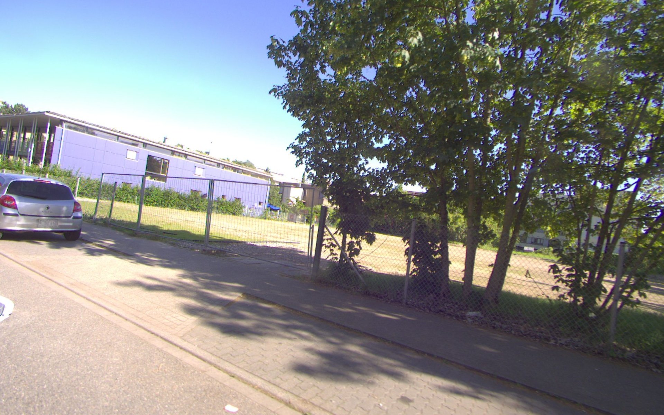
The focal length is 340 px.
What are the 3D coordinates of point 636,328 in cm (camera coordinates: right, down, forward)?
(481, 171, 543)

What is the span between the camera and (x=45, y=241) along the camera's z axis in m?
8.28

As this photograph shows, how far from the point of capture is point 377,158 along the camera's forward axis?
926 cm

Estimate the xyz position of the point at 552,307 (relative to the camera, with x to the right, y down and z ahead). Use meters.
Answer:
(4.29, 1.70, 6.68)

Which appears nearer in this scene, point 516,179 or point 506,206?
point 516,179

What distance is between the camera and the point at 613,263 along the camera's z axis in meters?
4.85

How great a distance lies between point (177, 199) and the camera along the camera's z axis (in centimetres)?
3327

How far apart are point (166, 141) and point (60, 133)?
12.4 m

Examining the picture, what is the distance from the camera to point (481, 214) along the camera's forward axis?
7132mm

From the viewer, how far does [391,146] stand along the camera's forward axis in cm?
808

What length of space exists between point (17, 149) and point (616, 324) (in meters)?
49.6

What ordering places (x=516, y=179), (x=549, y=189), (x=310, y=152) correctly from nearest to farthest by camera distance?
1. (x=516, y=179)
2. (x=549, y=189)
3. (x=310, y=152)

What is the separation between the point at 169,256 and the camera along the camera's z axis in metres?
8.41

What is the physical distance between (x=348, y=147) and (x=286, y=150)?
1561mm

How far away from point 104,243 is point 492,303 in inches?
366

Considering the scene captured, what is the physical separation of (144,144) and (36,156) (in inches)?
387

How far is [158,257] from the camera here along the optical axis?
803 cm

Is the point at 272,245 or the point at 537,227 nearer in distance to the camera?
the point at 537,227

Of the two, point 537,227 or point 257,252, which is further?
point 257,252

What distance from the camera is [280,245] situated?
13.9 metres

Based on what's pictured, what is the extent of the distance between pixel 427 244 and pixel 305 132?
3856 mm

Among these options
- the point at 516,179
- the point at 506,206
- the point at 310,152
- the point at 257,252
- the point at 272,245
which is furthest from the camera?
the point at 272,245

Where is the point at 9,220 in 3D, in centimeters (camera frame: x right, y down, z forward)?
(-668, 7, 703)
